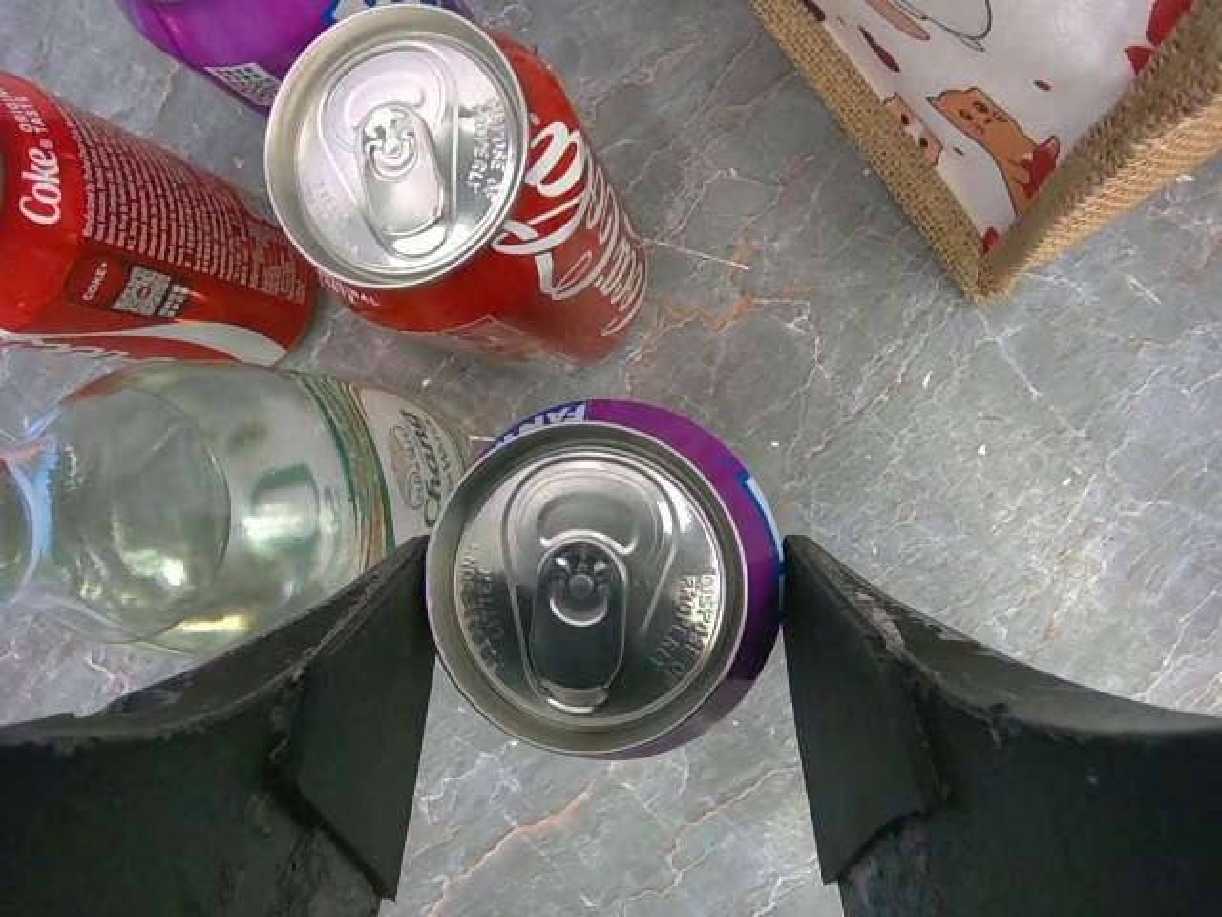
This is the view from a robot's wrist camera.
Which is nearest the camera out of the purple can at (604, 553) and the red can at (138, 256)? It's the purple can.
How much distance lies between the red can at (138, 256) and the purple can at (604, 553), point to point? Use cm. Roughly 15.1 cm.
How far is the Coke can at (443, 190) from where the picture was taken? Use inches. Depth: 5.5 in.
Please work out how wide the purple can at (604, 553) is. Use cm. Something like 6.0 cm.
